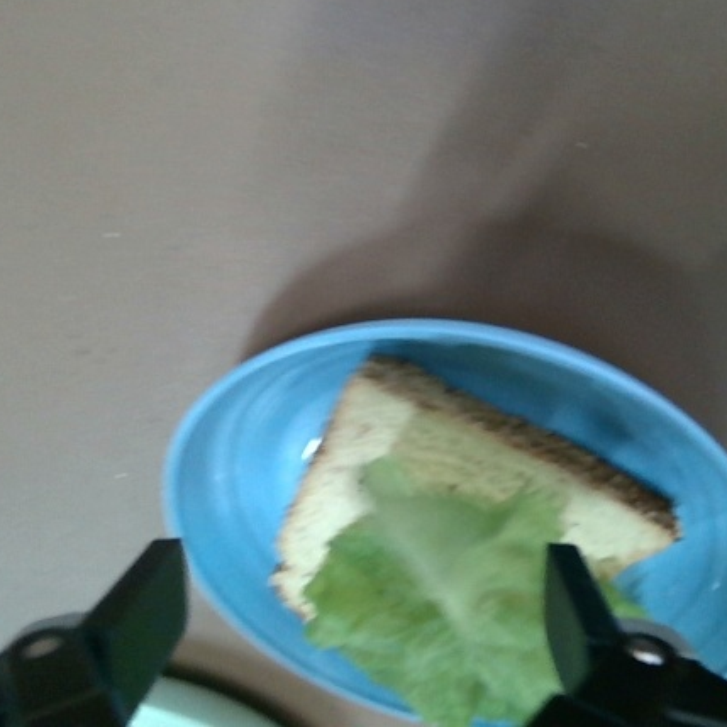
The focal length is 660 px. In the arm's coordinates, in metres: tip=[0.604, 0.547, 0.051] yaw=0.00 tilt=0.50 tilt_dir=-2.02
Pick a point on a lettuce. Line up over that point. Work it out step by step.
Lettuce: at (427, 590)
Spot straight below the gripper: (403, 463)
Offset right in the picture ≈ 0.010 m
Offset up in the picture ≈ -0.038 m
Picture right, in the arm's axes = (cos(yaw), sin(yaw)) = (cos(0.00), sin(0.00)) = (1.000, 0.000)
Picture up, in the arm's axes = (-sin(yaw), cos(yaw)) = (0.000, 1.000)
Move = offset right × picture right + offset up × picture up = 0.010 × (1.000, 0.000) + (-0.038) × (0.000, 1.000) = (0.010, -0.038) m
Target = tip + move = (0.604, 0.547) + (0.010, -0.038) = (0.614, 0.509) m
Length of the move = √(0.010² + (-0.038)²) = 0.039 m
Already lined up (within 0.02 m)? 0.039 ≥ 0.02, so no
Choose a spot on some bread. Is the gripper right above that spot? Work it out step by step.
Bread: at (465, 446)
Spot straight below the gripper: (403, 463)
Offset right in the picture ≈ 0.017 m
Offset up in the picture ≈ 0.008 m
Picture right, in the arm's axes = (cos(yaw), sin(yaw)) = (cos(0.00), sin(0.00)) = (1.000, 0.000)
Picture up, in the arm's axes = (-sin(yaw), cos(yaw)) = (0.000, 1.000)
Move = offset right × picture right + offset up × picture up = 0.017 × (1.000, 0.000) + 0.008 × (0.000, 1.000) = (0.017, 0.008) m
Target = tip + move = (0.604, 0.547) + (0.017, 0.008) = (0.621, 0.555) m
Length of the move = √(0.017² + 0.008²) = 0.019 m
Lined up (within 0.02 m)? 0.019 < 0.02, so yes
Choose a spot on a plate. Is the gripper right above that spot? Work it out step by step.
Plate: at (246, 439)
Spot straight below the gripper: (403, 463)
Offset right in the picture ≈ -0.057 m
Offset up in the picture ≈ -0.011 m, after correcting for the viewing angle (in raw pixels, the point is above the landing spot)
Picture right, in the arm's axes = (cos(yaw), sin(yaw)) = (cos(0.00), sin(0.00)) = (1.000, 0.000)
Picture up, in the arm's axes = (-sin(yaw), cos(yaw)) = (0.000, 1.000)
Move = offset right × picture right + offset up × picture up = -0.057 × (1.000, 0.000) + (-0.011) × (0.000, 1.000) = (-0.057, -0.011) m
Target = tip + move = (0.604, 0.547) + (-0.057, -0.011) = (0.547, 0.536) m
Length of the move = √((-0.057)² + (-0.011)²) = 0.058 m
Lined up (within 0.02 m)? 0.058 ≥ 0.02, so no
